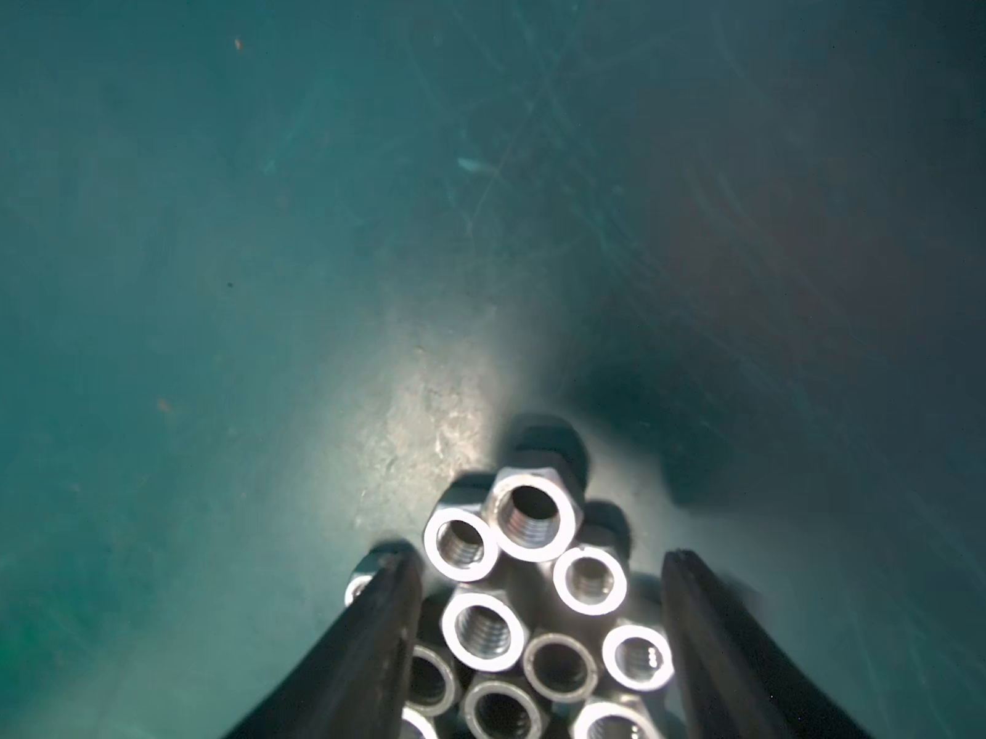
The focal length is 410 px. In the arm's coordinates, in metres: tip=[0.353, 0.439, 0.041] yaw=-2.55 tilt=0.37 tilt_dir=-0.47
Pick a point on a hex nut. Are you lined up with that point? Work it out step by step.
Hex nut: at (533, 504)
Spot straight below the gripper: (541, 560)
Gap right in the picture: about -0.004 m
Gap up in the picture: about 0.011 m
Picture right, in the arm's axes = (cos(yaw), sin(yaw)) = (cos(-2.55), sin(-2.55)) = (-0.830, -0.558)
Picture up, in the arm's axes = (-sin(yaw), cos(yaw)) = (0.558, -0.830)
Move = gap right * picture right + gap up * picture up = -0.004 * (-0.830, -0.558) + 0.011 * (0.558, -0.830) = (0.009, -0.007) m
Goal = tip + move = (0.353, 0.439) + (0.009, -0.007) = (0.362, 0.432) m
Length of the move = sqrt(0.009^2 + (-0.007)^2) = 0.011 m
Lined up (within 0.02 m)? 0.011 < 0.02, so yes
